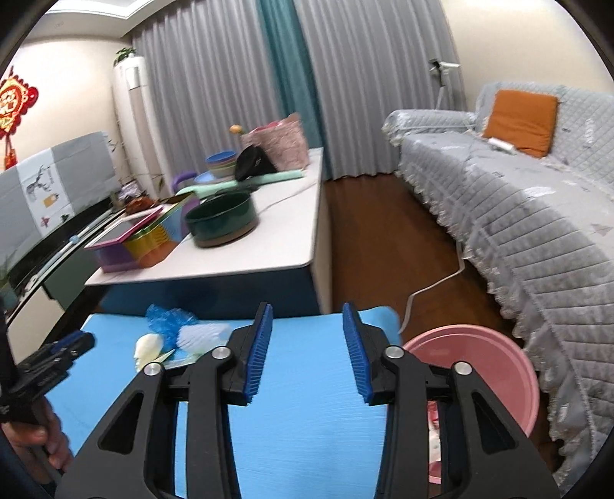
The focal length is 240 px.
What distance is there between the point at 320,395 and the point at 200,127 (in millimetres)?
2339

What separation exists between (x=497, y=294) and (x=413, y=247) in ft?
1.636

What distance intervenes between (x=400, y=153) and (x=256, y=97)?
4.326ft

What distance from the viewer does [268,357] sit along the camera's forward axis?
0.302m

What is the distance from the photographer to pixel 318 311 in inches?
14.10

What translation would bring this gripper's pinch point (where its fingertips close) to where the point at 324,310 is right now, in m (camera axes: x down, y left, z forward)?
(0.058, -0.027, 0.245)

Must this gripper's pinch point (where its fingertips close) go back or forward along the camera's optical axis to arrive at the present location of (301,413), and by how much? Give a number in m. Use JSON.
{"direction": "forward", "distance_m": 0.096}

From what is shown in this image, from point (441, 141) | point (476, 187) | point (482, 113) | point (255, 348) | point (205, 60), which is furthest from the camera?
point (205, 60)

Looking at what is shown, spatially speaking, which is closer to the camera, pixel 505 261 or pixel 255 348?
pixel 255 348

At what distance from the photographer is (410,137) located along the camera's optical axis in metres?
1.218

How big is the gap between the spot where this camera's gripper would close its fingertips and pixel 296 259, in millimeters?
192

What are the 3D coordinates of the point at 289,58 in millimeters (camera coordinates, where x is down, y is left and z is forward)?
(-1600, 143, 1466)

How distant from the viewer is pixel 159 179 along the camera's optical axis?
5.466 ft

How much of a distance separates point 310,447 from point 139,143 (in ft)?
7.283

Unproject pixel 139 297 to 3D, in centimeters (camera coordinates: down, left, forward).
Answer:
(9.2, 34.0, 38.4)

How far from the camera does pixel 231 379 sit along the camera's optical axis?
69 millimetres

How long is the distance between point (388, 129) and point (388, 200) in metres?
0.522

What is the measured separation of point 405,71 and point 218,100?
5.568 ft

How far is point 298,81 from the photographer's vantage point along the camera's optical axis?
5.171 ft

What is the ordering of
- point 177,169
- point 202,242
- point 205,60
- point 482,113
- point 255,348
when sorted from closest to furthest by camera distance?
point 255,348
point 202,242
point 482,113
point 205,60
point 177,169

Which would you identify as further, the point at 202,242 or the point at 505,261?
the point at 505,261

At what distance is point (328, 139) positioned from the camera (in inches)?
74.05

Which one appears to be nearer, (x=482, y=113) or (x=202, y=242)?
(x=202, y=242)

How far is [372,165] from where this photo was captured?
2001 millimetres

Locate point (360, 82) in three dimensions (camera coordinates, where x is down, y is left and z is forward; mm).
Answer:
(-1436, -455, 1587)

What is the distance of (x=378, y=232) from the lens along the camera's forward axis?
1.175 meters

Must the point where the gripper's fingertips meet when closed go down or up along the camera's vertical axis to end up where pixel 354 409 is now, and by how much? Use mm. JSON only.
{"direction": "down", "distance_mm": 140}
